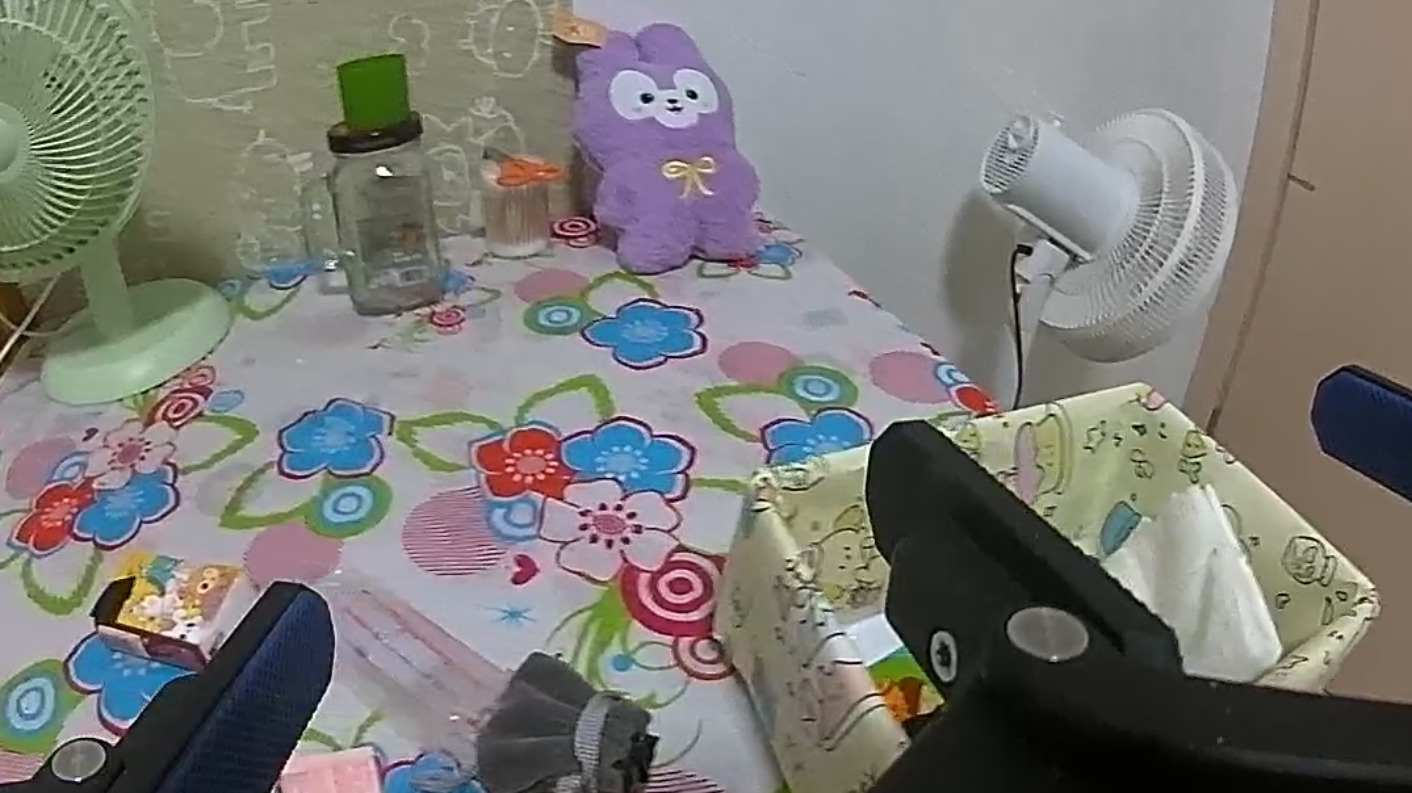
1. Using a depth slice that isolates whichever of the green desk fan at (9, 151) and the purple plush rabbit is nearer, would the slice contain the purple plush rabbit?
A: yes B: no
B
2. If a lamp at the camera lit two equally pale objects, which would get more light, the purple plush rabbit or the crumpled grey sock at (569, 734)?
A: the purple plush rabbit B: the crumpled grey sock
B
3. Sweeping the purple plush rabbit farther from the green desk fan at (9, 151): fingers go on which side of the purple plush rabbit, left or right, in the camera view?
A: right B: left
B
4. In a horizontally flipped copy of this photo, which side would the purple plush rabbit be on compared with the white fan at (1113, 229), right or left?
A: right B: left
A
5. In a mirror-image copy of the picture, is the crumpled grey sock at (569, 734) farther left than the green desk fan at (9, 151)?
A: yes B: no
A
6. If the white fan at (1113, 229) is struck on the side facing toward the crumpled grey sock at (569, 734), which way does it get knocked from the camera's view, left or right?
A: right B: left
A
